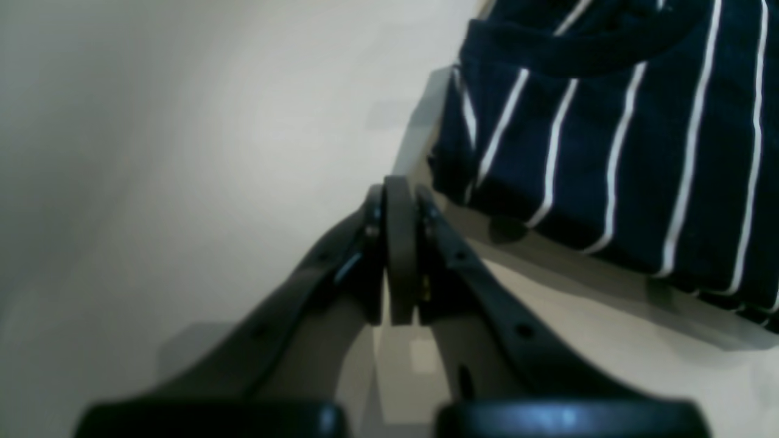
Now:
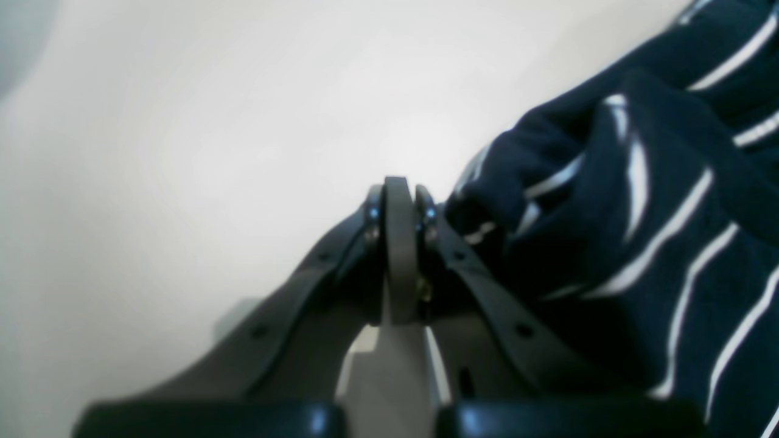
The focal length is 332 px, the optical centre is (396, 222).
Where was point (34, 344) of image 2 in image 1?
out of view
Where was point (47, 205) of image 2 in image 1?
out of view
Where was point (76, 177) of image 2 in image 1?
out of view
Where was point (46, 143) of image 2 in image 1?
out of view
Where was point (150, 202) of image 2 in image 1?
out of view
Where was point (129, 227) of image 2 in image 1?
out of view
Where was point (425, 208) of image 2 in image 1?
on the gripper
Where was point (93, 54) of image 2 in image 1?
out of view
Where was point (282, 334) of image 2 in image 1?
on the gripper
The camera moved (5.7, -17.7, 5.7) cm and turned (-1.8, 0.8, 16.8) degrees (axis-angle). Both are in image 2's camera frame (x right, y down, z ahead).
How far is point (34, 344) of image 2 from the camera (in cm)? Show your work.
Match in image 1: out of view, so can't triangulate
Estimated depth ≈ 10.9 cm
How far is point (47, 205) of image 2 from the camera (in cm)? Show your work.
Match in image 1: out of view, so can't triangulate
Estimated depth ≈ 11.2 cm
